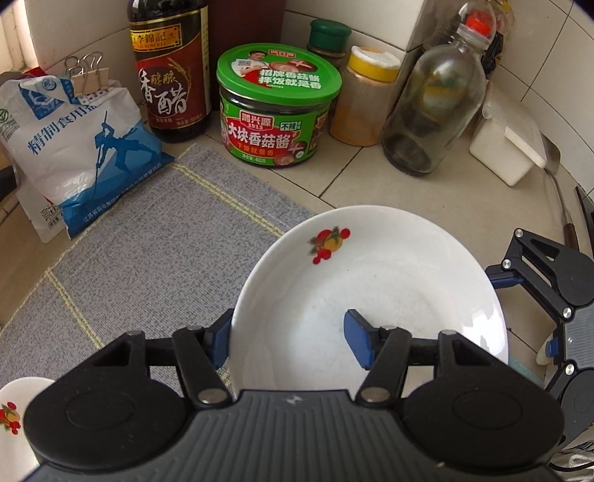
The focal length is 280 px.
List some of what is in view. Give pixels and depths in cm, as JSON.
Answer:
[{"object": "tiled counter", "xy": [427, 185], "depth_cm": 25.9}, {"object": "grey mat", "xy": [149, 259], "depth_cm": 17.7}, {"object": "sauce jar", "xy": [278, 107], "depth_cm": 18.0}]

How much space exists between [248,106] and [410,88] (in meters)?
0.14

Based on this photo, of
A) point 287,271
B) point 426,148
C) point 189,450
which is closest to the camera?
point 189,450

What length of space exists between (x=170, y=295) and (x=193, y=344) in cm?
9.5

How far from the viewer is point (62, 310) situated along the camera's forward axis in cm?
14.5

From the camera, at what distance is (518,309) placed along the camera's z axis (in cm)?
20.2

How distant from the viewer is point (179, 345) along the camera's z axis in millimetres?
83

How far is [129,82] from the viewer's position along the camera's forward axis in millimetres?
183

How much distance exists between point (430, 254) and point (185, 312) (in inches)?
6.51

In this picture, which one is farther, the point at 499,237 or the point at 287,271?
the point at 499,237

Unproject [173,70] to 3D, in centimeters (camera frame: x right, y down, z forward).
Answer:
(-9.5, -14.2, 17.1)

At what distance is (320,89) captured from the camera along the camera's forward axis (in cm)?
18.5

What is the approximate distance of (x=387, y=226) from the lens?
0.17 meters

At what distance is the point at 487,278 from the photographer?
0.501 feet

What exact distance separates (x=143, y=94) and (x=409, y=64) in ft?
0.89

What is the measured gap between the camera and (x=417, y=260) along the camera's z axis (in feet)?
0.57

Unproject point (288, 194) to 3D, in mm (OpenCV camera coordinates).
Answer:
(-4, -45, 224)

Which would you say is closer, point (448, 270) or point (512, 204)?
point (448, 270)
